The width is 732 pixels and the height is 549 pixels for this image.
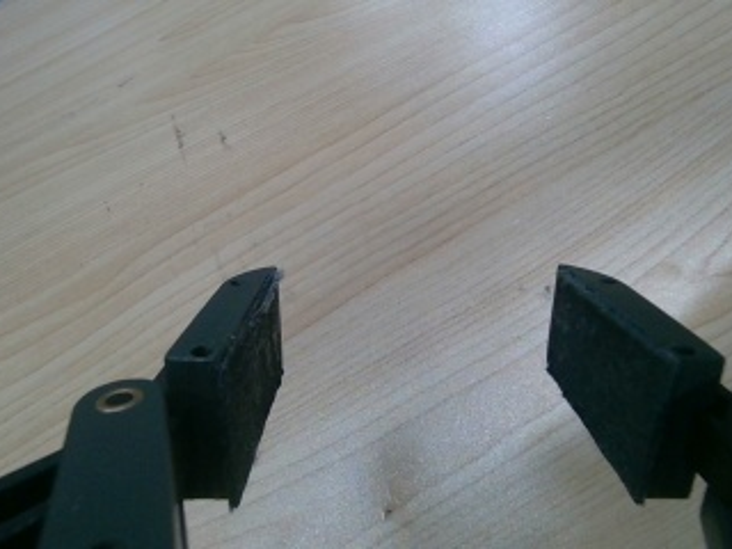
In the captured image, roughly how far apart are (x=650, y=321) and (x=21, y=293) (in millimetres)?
245

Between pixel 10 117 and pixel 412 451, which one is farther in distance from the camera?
pixel 10 117

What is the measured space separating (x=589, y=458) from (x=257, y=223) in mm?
147

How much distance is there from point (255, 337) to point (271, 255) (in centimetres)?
11.1

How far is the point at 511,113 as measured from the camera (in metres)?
0.20

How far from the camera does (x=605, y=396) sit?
0.08 m

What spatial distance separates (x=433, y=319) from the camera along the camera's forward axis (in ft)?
0.54

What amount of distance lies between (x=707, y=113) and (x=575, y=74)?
52 mm

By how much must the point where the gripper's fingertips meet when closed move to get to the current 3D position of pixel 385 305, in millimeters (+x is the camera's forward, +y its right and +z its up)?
(58, -3, -3)

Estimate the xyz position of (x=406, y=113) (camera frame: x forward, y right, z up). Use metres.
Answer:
(0.218, 0.018, 0.071)

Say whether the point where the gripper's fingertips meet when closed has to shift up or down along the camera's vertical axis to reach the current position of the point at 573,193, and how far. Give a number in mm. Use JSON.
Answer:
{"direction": "up", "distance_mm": 36}

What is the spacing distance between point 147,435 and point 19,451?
0.16 metres

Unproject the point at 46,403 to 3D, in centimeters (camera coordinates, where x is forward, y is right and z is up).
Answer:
(18.6, -12.1, -4.9)

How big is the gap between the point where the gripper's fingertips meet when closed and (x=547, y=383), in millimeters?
60

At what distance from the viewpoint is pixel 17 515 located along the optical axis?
2.47 inches

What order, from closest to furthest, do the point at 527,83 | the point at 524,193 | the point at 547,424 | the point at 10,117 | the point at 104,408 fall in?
the point at 104,408 < the point at 547,424 < the point at 524,193 < the point at 527,83 < the point at 10,117

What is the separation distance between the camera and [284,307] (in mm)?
182

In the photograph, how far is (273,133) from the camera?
0.764 ft

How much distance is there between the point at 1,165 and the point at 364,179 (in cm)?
22.0

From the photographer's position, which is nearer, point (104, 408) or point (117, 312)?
point (104, 408)

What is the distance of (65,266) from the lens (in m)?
0.22

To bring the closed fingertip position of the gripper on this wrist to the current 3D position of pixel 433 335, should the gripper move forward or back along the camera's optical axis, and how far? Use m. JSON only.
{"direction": "forward", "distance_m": 0.048}

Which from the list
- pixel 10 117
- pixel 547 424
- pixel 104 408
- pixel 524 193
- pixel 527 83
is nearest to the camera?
pixel 104 408

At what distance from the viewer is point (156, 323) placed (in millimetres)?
193

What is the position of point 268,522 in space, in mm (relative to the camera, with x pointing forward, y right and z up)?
(145, -28, -73)

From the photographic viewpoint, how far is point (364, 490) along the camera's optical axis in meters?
0.14

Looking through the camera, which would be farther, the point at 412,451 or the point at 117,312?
the point at 117,312
